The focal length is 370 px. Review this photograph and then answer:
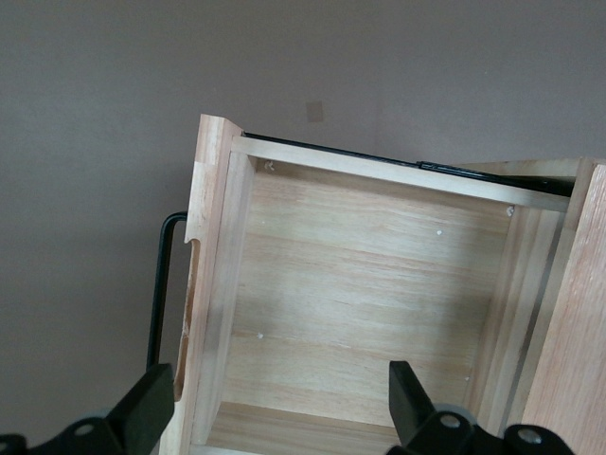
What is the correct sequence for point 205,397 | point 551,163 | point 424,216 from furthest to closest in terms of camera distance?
point 424,216 → point 205,397 → point 551,163

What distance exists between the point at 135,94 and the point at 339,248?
405 millimetres

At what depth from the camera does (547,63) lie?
0.545 metres

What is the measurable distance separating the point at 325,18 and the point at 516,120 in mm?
327

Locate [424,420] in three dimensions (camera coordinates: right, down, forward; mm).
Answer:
(36, 56, 109)

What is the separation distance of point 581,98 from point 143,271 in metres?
0.730

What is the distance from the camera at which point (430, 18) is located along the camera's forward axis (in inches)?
21.02

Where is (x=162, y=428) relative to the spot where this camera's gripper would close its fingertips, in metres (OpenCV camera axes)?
(-0.042, 0.021, -0.027)

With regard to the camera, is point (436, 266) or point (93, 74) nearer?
point (436, 266)

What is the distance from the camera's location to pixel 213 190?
0.262 m

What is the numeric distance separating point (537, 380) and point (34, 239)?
683mm

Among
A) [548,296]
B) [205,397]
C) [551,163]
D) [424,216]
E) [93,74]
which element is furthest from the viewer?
[93,74]

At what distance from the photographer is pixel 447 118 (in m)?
0.555

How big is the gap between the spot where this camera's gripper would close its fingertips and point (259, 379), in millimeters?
255

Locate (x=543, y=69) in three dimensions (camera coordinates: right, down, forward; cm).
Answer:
(35.6, -24.4, 54.6)

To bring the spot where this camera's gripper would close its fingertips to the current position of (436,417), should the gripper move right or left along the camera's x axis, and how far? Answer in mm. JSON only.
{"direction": "right", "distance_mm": 50}

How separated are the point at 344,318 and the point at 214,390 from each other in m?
0.144

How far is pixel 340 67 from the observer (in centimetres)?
54.3

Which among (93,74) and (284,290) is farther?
(93,74)

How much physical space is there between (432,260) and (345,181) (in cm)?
12.0

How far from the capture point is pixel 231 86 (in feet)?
1.790

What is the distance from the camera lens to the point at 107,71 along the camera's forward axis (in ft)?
1.774

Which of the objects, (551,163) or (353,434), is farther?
(353,434)

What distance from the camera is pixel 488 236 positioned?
1.206 ft

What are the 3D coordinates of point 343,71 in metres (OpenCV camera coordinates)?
(0.055, -0.240, 0.544)

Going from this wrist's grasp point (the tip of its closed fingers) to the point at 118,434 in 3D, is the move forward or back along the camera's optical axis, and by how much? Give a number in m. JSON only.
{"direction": "back", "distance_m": 0.055}

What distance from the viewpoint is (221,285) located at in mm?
309
